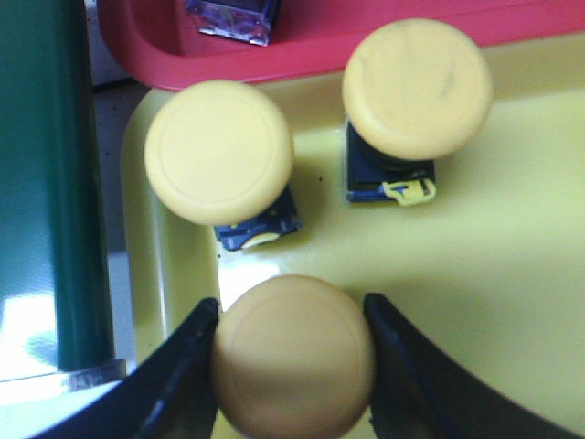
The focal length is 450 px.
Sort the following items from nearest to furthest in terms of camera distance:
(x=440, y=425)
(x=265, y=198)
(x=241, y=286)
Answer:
(x=440, y=425) → (x=265, y=198) → (x=241, y=286)

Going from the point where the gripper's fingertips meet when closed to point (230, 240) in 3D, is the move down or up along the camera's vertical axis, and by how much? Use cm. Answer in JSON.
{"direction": "up", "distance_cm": 2.1}

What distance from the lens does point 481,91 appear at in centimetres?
11.6

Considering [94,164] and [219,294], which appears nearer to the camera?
[94,164]

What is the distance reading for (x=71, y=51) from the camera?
13.6 centimetres

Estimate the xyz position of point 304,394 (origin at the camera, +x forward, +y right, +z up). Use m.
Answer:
(0.091, 0.003, -0.037)

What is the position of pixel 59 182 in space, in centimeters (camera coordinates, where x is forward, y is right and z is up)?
(12.4, -6.3, 0.7)

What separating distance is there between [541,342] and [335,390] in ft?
0.40

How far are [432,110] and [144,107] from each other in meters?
0.11

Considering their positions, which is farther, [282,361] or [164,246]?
[164,246]

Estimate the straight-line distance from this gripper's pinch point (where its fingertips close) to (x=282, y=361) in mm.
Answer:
23

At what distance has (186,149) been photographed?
0.11m

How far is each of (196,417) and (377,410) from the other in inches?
1.57

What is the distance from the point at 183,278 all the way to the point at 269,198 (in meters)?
0.07

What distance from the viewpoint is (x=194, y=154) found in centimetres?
11.4

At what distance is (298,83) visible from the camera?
0.17m

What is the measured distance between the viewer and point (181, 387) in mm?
75

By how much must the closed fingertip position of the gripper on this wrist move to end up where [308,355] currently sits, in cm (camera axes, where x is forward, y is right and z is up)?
(-2.2, 0.1, 0.1)

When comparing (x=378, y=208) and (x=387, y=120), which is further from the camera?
(x=378, y=208)

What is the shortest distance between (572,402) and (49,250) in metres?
0.19

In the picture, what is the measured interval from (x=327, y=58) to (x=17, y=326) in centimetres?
13.0

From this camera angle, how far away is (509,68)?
0.18 meters

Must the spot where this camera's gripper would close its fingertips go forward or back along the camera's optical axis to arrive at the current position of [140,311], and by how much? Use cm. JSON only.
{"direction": "forward", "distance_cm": 4.0}

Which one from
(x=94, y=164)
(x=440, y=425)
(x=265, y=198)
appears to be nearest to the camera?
(x=440, y=425)

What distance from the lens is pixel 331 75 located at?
0.17 m

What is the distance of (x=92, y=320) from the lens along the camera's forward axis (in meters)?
0.12

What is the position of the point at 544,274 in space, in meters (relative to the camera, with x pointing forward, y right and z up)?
(0.179, 0.100, -0.026)
